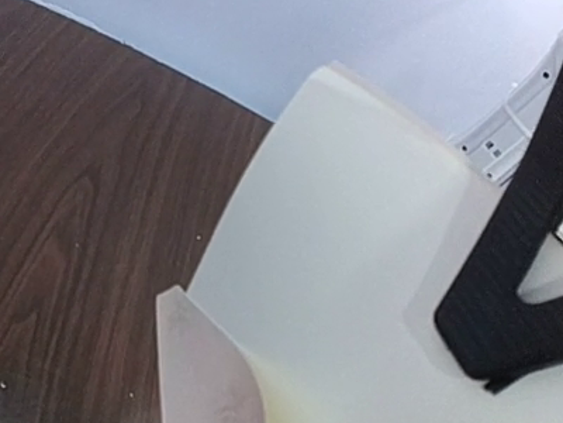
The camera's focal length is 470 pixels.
The extra depth of the spot at pixel [508, 66] over the spot at pixel [325, 220] is 20.3 inches.
Measured from the camera, the spot at pixel [317, 363] is 4.1 inches away.
Along the camera's viewing axis, the spot at pixel [469, 413] is 3.0 inches out.
